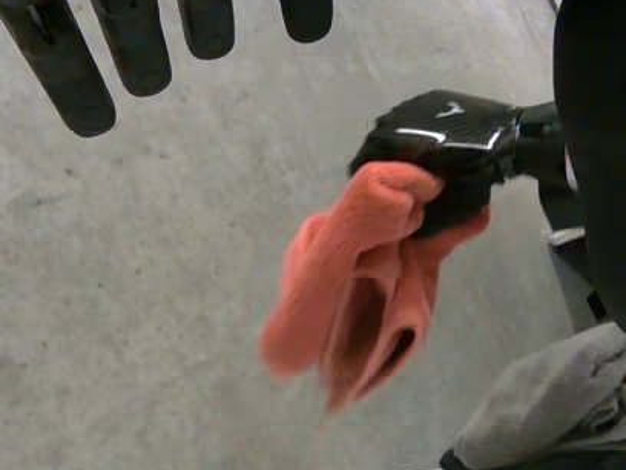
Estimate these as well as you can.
- Camera distance of the spot at pixel column 82, row 438 in centimeters?
- about 65.8 centimetres
- Which lies at a shorter distance from the camera: the spot at pixel column 238, row 71 or the spot at pixel column 496, row 206?
- the spot at pixel column 238, row 71
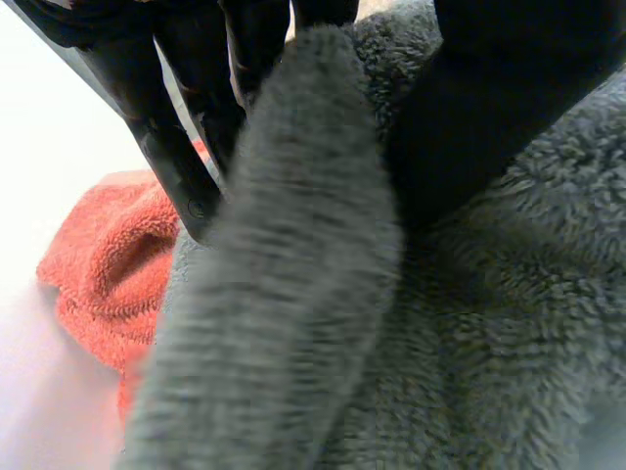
- Camera distance of the spot at pixel column 28, row 108 in centimeters?
- about 38.0 centimetres
- Which lies at a shorter distance from the camera: the spot at pixel column 99, row 120 or the spot at pixel column 40, row 122?
- the spot at pixel column 40, row 122
